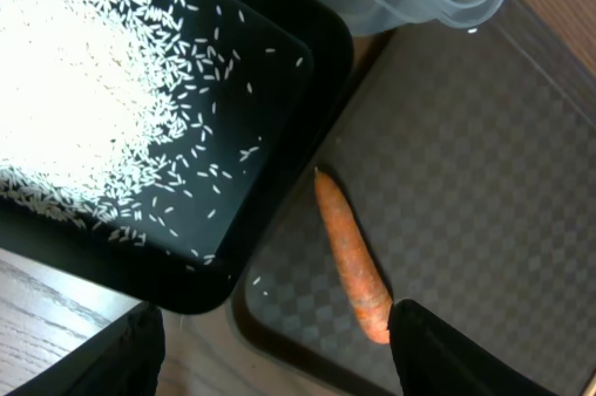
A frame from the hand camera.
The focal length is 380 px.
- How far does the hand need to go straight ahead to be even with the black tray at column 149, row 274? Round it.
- Measured along the approach axis, the fingertips are short of the black tray at column 149, row 274 by 11 cm.
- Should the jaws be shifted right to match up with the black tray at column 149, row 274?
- nope
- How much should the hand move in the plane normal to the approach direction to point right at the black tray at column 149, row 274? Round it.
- The in-plane displacement from the gripper axis to the black tray at column 149, row 274 amounts to 8 cm left and 8 cm down.
